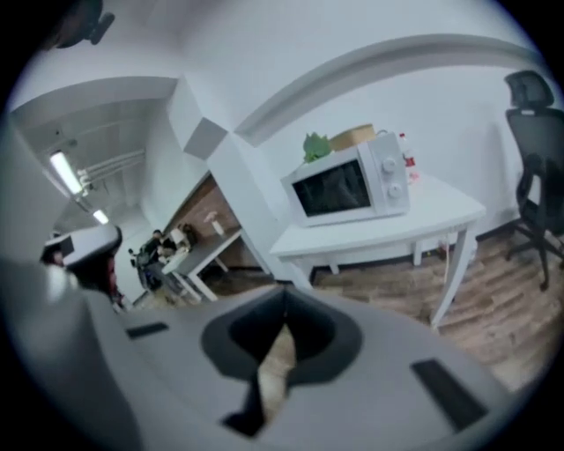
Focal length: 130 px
Comparing the spot at pixel <225, 216> and the spot at pixel <274, 117>, the smaller distance from the camera belongs to the spot at pixel <274, 117>.
In this image, the depth of the spot at pixel <173, 210> is roughly 206.2 cm.
Of the spot at pixel <319, 140> and the spot at pixel <257, 207>, the one in front from the camera's view is the spot at pixel <319, 140>.
The z-distance from the camera to the spot at pixel <253, 232> is 121.2 cm.
The estimated distance from the spot at pixel <274, 117> to the spot at pixel <257, 207> is 69.5 cm.
The Euclidean distance from the spot at pixel <173, 210> to the spot at pixel <319, 140> measures 275.4 cm.
distance from the spot at pixel <253, 232> to the spot at pixel <366, 163> is roughly 106.5 cm
